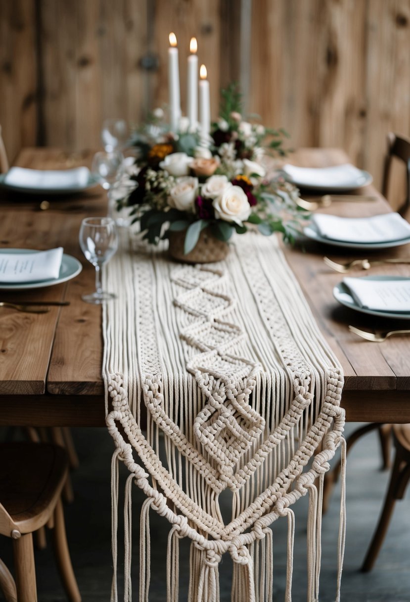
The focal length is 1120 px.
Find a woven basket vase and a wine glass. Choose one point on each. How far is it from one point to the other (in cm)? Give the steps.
Woven basket vase: at (201, 249), depth: about 229.1 cm
Wine glass: at (98, 251), depth: about 212.2 cm
Gap in the image plane: about 19.5 cm
Depth gap = 229.1 - 212.2 = 16.9 cm
Total distance = sqrt(gap in the image plane^2 + depth gap^2) = sqrt(19.5^2 + 16.9^2) = 25.8 cm
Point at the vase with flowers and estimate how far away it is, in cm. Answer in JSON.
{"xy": [208, 184], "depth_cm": 221.5}
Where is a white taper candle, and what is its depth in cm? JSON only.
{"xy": [173, 82], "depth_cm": 259.5}
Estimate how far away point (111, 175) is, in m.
2.554
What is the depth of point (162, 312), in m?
2.097
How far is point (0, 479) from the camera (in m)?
2.115
